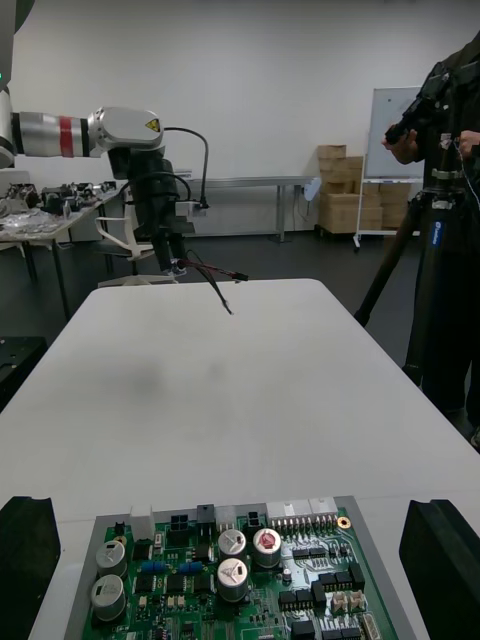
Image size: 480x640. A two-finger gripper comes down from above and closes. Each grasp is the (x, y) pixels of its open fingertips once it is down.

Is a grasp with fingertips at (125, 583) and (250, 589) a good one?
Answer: No

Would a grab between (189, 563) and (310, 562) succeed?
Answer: Yes

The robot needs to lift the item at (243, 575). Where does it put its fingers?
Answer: [[200, 567], [299, 567]]

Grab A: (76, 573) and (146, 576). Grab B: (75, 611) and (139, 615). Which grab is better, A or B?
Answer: B

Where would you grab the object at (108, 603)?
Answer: [[55, 622], [158, 579]]

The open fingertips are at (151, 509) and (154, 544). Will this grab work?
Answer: Yes

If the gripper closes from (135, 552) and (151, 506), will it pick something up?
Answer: Yes

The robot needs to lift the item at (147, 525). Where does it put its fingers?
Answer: [[128, 552], [157, 507]]

